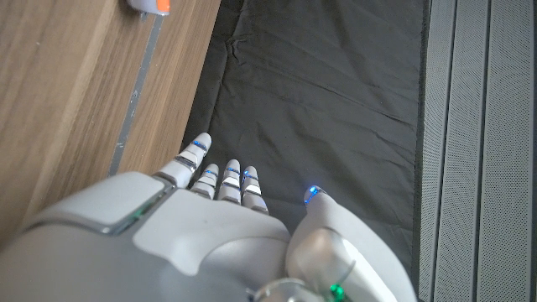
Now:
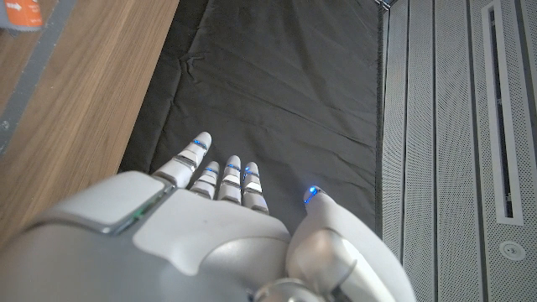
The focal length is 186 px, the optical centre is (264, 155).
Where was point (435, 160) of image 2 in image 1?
[483, 142]
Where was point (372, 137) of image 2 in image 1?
[413, 115]
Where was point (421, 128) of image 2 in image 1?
[467, 108]
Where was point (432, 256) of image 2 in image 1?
[473, 242]
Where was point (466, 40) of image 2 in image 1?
out of view
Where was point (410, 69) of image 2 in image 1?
[457, 41]
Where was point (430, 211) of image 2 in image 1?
[473, 196]
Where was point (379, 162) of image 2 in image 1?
[420, 141]
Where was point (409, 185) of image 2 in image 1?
[450, 169]
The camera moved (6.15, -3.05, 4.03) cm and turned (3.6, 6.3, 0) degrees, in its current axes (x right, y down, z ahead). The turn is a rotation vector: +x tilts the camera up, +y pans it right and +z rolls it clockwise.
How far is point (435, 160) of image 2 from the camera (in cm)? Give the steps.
In image 1: (483, 142)
Lens distortion: small
Without the rotation = (483, 142) rotated by (-3.6, -6.3, 0) degrees = (439, 154)
Parallax in y = 154 - 160 = -6 px, too small to triangulate
Depth by eye ≈ 120.1 cm
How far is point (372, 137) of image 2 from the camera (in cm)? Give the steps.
In image 1: (413, 115)
Lens distortion: small
Without the rotation = (413, 115) rotated by (-3.6, -6.3, 0) degrees = (381, 130)
Parallax in x = 381 - 372 = 9 px, too small to triangulate
Depth by eye ≈ 76.2 cm
